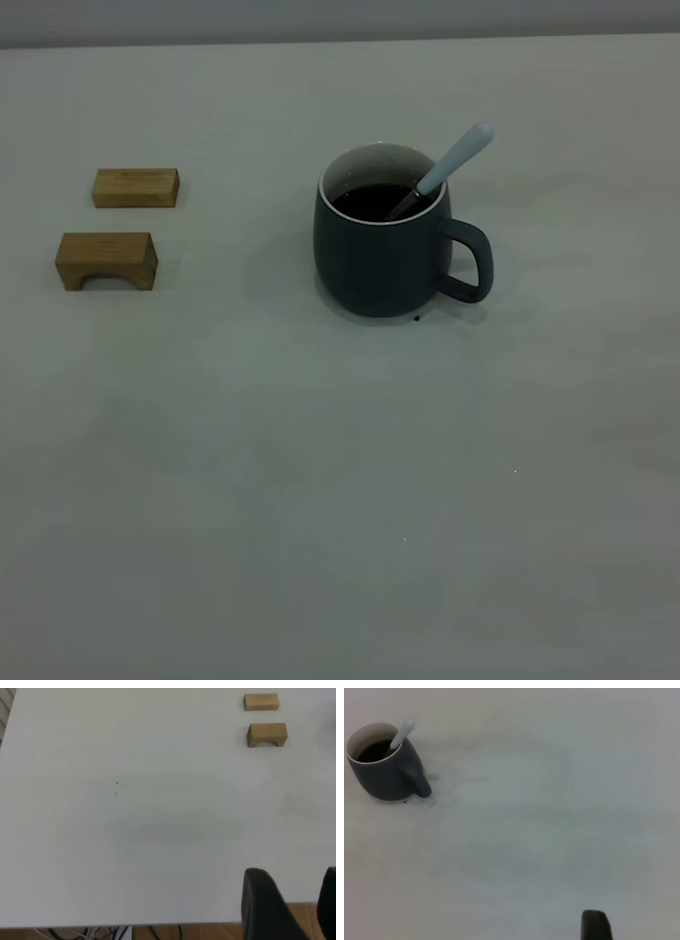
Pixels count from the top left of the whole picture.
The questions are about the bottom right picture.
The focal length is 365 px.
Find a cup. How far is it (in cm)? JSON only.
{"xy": [382, 778], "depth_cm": 53.4}
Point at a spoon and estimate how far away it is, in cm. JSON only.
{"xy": [403, 732], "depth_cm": 50.9}
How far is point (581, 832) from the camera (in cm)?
54.6
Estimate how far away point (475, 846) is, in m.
0.54
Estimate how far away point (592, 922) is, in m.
0.11
